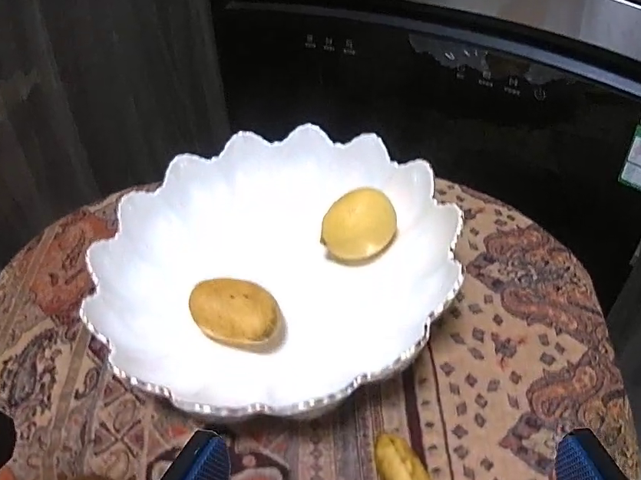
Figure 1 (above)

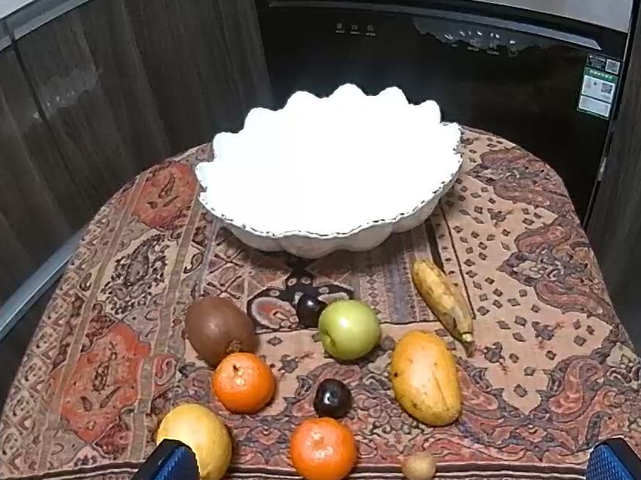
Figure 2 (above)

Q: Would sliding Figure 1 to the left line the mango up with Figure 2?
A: No.
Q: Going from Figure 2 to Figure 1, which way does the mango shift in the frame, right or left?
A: Left.
